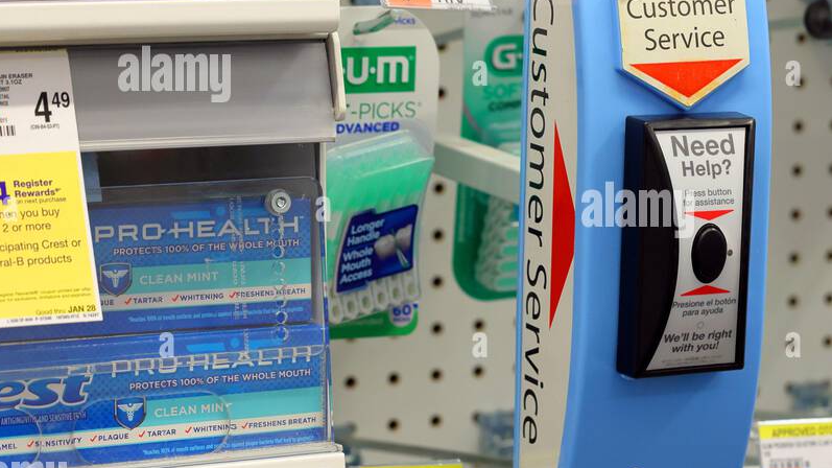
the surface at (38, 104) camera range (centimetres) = 86.0
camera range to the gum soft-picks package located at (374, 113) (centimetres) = 104.8
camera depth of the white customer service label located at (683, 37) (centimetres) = 89.5
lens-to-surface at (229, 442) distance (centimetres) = 91.5
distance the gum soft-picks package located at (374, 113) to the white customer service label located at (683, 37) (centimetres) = 20.9
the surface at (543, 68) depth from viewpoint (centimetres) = 92.7
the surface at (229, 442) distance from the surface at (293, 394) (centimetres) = 3.2
